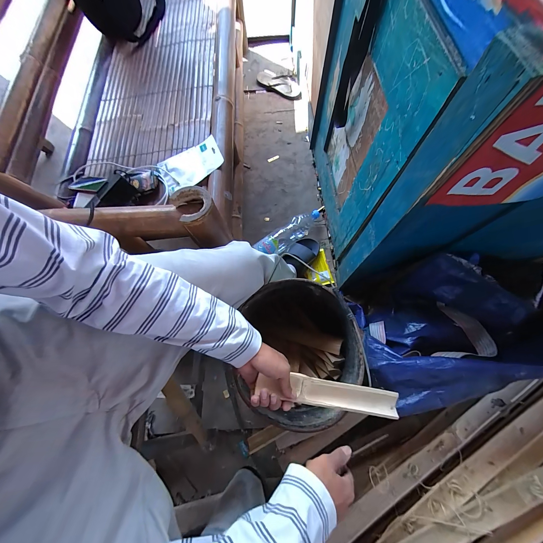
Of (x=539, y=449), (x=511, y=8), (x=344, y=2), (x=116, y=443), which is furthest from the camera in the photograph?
(x=344, y=2)

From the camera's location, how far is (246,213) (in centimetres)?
101.3

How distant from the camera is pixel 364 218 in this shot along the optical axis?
1.958ft

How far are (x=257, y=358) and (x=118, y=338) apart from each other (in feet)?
0.72

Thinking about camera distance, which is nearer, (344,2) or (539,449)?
(539,449)

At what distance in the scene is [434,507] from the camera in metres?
0.49

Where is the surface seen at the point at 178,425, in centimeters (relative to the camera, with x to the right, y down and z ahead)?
(-30.7, 50.8, 76.3)

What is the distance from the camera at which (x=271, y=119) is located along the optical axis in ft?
3.90

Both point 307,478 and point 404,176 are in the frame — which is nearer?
point 307,478

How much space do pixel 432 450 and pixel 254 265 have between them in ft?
1.90

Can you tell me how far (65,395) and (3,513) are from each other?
115 mm

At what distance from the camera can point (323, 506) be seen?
1.004 ft

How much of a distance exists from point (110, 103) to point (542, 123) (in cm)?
114.2

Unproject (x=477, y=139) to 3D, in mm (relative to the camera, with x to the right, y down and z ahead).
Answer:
(235, -150, 262)

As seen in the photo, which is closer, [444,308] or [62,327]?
[62,327]

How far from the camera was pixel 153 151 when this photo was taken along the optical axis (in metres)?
0.73

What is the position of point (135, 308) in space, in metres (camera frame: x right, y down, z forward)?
(-0.185, 0.050, 0.314)

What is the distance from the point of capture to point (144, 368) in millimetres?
372

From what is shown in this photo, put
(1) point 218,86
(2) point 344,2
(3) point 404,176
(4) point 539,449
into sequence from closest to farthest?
(3) point 404,176 → (4) point 539,449 → (2) point 344,2 → (1) point 218,86

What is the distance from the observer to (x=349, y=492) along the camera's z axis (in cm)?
34.4

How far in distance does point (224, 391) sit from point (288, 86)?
4.861 ft

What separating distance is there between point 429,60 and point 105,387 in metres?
0.67

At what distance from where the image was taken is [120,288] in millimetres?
305
